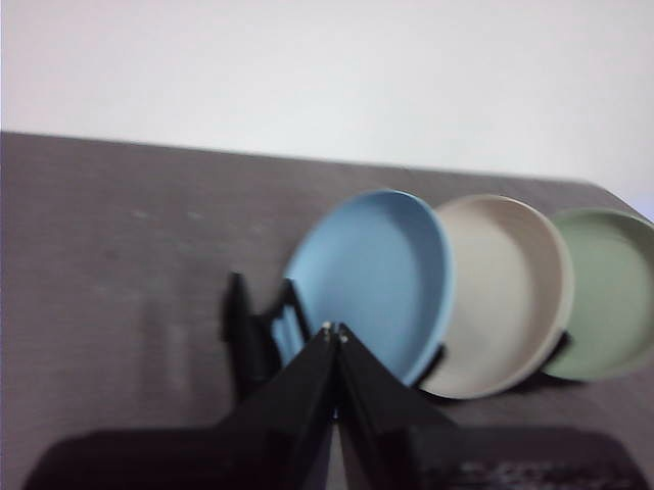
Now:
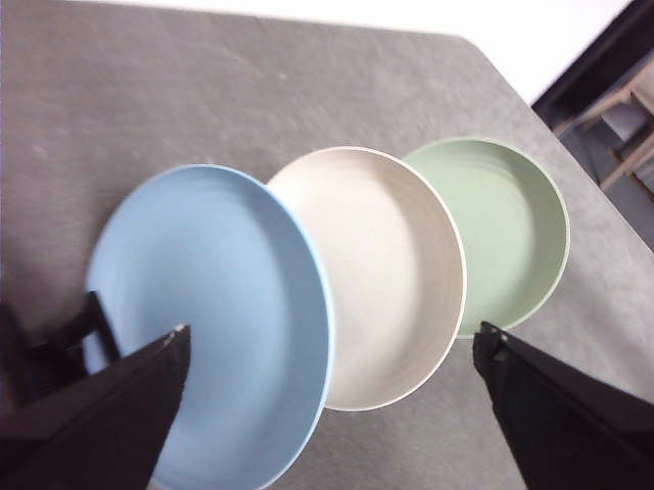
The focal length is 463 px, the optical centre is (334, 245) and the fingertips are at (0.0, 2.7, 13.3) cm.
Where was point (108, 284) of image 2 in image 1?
[302, 275]
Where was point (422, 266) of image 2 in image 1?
[540, 287]
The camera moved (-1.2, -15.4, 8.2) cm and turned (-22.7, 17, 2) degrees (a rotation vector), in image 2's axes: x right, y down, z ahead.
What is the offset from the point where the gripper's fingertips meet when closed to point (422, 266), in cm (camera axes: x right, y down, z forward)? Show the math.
Same point in image 1: (540, 287)
Lens distortion: small
With the camera's turn undone = (540, 287) rotated by (22.7, -17, -2) degrees = (393, 97)
Disparity in y = 97 - 266 = -169 px
Pixels from centre = 97 - 245 = -148 px
Depth = (focal length * move down - pixels from centre * move ahead) / disparity = (463 * (-15.4) - (-148) * 8.2) / (-169) = (-7130.2 - (-1213.6)) / (-169) = -5916.6 / (-169) = 35.0 cm
Right of the camera = (x - centre x) * depth / focal length = (422 - 334) * 35.0 / 463 = 6.7 cm
Down from the camera = (y - centre y) * depth / focal length = (266 - 245) * 35.0 / 463 = 1.6 cm
From the fingertips = (right, down, depth) - fingertips = (6.7, 1.6, 35.0) - (0.0, 2.7, 13.3) = (6.7, -1.1, 21.7) cm
Would the fingertips close on that exact spot? no
